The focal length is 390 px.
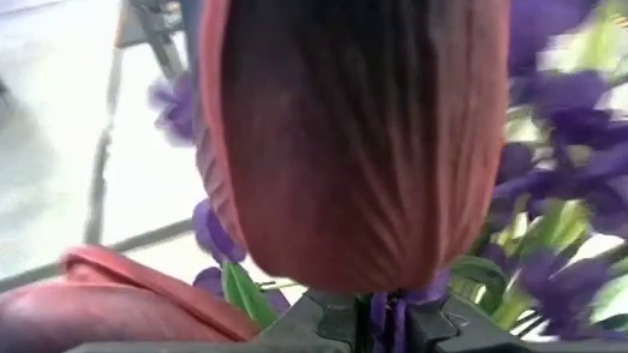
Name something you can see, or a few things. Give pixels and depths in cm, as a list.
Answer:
- dark red tulip (351, 118): 6.9 cm

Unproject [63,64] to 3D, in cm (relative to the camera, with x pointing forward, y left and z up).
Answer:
(297.7, 185.6, 82.9)

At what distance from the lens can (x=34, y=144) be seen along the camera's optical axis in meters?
2.269

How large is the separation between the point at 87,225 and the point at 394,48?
1.966 metres

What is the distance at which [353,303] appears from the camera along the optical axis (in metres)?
0.071

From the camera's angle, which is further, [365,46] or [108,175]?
[108,175]

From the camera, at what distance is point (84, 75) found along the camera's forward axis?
280.0 cm

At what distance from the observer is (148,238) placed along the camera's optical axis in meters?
1.618

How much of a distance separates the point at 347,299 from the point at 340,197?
1.9 cm

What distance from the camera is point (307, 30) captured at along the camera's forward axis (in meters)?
0.066

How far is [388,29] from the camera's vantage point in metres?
0.065

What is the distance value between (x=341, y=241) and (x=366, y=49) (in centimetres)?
3.6

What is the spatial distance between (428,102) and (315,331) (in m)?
0.044

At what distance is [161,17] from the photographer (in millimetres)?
2538

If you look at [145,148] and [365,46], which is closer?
[365,46]

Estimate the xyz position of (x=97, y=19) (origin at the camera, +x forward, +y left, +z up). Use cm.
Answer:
(353.1, 189.1, 137.0)

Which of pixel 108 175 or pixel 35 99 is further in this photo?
pixel 35 99

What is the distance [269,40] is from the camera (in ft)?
0.222
